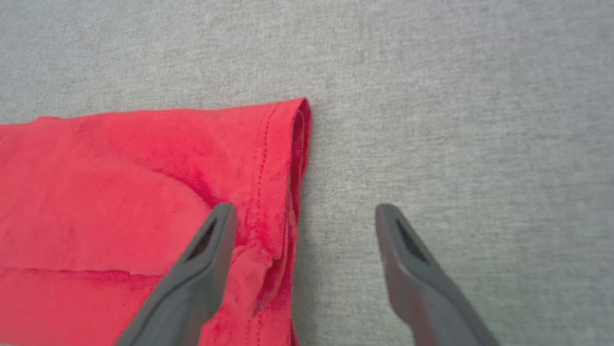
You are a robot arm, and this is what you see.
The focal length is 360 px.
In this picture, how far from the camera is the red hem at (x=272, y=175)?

About 15.4 cm

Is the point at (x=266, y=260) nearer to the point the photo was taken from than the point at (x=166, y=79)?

Yes

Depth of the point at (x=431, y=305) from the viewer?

About 7.3 cm

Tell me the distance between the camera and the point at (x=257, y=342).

About 14.2 cm

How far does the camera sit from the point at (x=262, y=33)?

About 21.0 cm

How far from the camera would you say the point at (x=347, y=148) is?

About 16.8 cm

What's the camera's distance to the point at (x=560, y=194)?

About 13.8 cm

